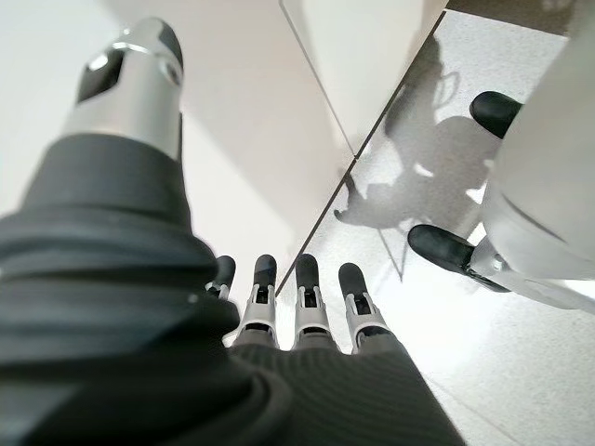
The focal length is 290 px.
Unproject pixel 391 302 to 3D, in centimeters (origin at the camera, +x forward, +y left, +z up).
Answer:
(61.0, -23.5, -20.1)

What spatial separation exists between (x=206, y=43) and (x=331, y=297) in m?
0.56

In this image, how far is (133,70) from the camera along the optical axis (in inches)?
2.75

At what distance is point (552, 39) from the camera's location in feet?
1.93

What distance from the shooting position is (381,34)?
0.44 m

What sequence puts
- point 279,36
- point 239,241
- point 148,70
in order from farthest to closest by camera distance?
point 239,241, point 279,36, point 148,70

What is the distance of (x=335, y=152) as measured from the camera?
1.690ft

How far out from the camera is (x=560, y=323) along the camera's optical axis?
547 millimetres

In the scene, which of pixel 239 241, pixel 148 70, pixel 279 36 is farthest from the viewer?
pixel 239 241

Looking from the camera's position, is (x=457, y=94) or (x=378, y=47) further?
(x=457, y=94)

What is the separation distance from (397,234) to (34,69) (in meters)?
0.62

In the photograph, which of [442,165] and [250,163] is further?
[442,165]

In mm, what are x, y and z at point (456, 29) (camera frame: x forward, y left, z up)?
(653, -388, 385)

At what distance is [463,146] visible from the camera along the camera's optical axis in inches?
24.14

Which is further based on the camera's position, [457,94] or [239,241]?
[457,94]

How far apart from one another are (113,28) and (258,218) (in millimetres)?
278

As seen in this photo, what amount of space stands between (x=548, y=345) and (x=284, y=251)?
0.51 meters

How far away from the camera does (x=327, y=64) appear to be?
1.207ft

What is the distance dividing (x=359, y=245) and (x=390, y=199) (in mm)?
122

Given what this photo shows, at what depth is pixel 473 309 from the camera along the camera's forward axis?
1.904ft

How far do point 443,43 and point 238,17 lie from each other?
0.61 metres

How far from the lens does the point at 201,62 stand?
0.23 metres

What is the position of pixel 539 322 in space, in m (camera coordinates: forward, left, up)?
(0.555, -0.486, -0.219)
